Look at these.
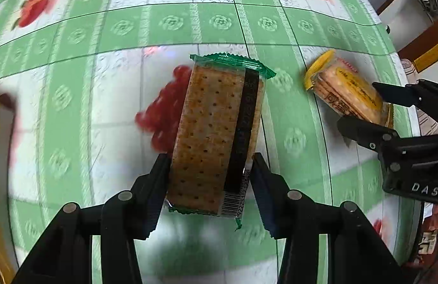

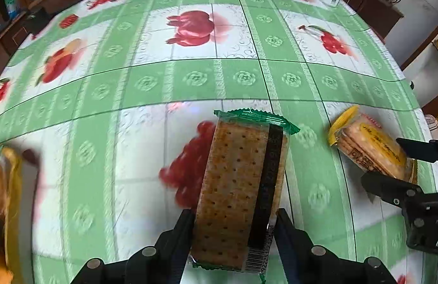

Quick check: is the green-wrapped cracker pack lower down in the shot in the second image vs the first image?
yes
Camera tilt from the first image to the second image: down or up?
up
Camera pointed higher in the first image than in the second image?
no
